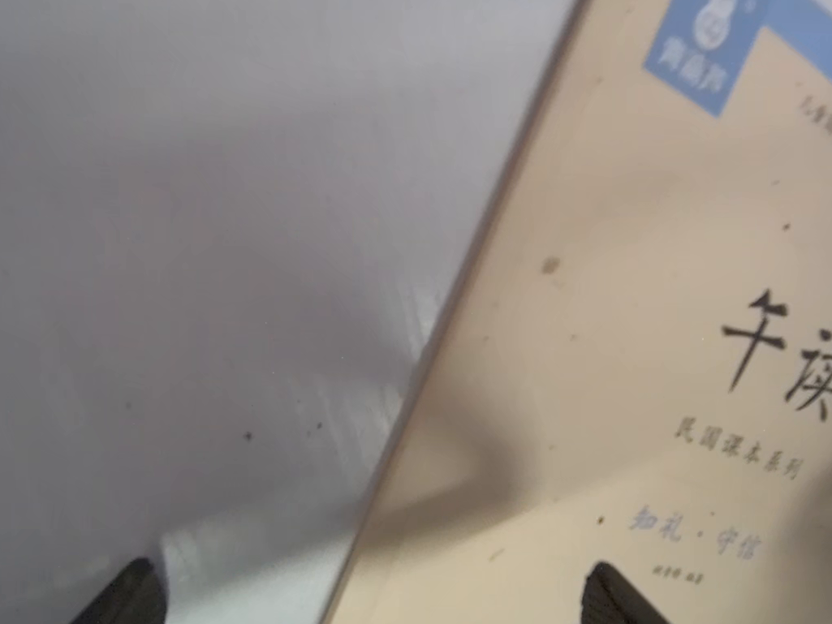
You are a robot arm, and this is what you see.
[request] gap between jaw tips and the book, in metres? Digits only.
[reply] 0.10
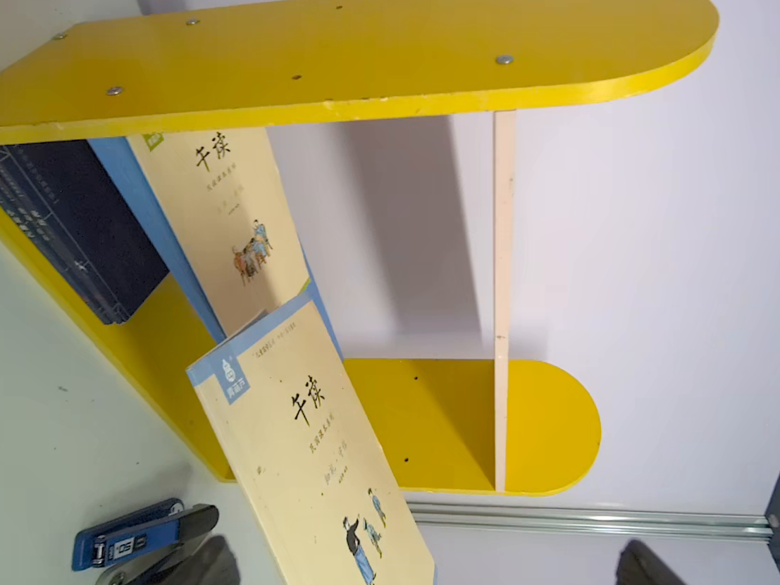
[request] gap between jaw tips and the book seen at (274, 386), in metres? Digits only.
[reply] 0.21
